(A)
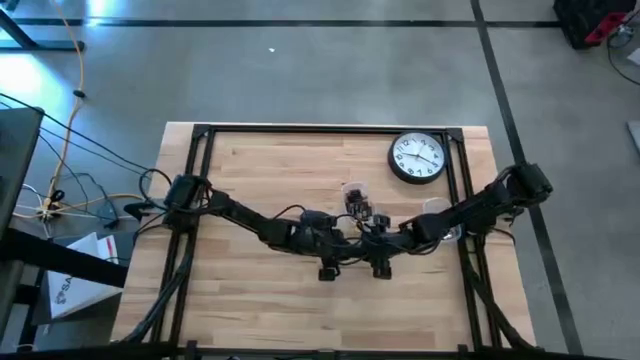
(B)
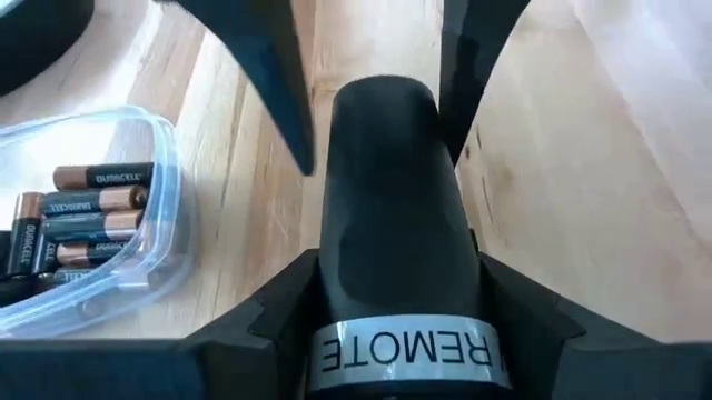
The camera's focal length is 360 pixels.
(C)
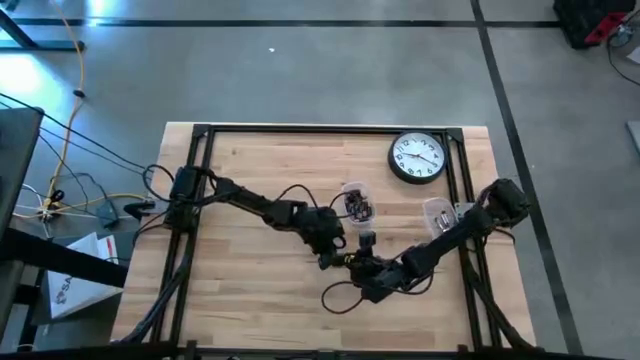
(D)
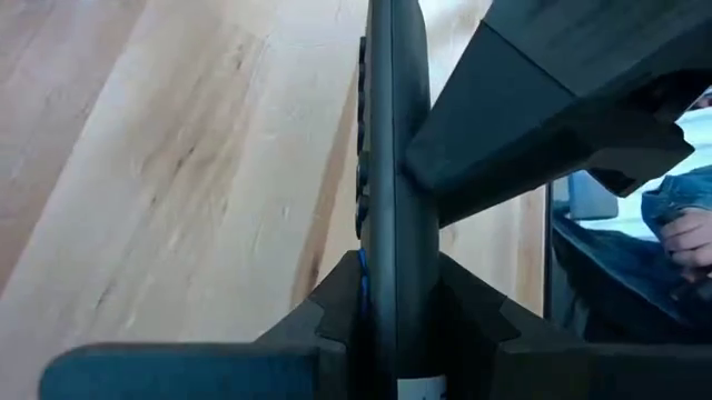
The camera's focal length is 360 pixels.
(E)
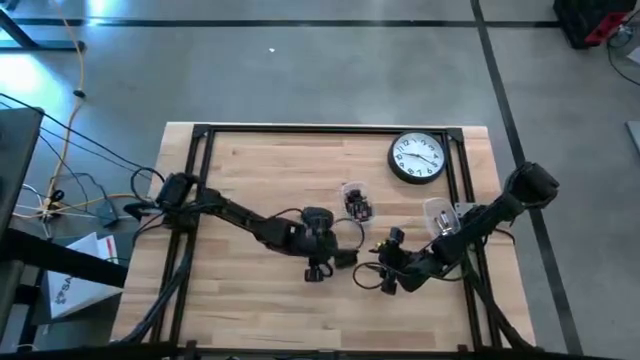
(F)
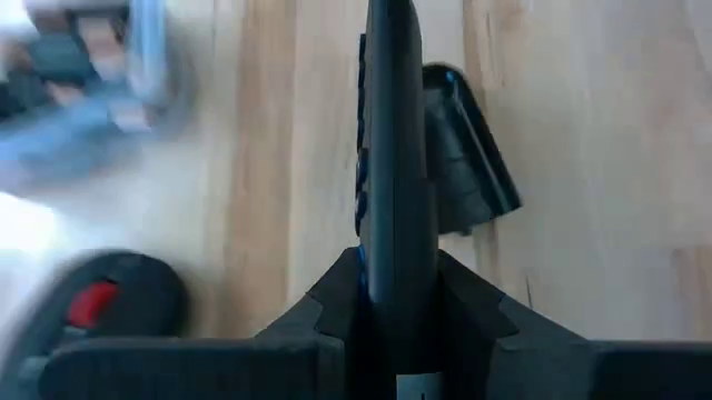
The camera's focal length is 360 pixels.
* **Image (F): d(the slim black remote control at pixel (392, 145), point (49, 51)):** 179 mm
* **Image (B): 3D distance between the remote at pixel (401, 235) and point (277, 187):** 123 mm
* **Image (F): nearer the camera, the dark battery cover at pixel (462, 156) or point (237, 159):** the dark battery cover at pixel (462, 156)
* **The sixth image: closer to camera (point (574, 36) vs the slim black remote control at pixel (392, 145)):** the slim black remote control at pixel (392, 145)
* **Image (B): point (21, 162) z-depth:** 231 mm
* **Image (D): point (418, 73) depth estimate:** 98 mm
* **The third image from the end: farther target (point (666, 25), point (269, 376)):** point (666, 25)
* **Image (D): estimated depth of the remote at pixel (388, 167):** 88 mm
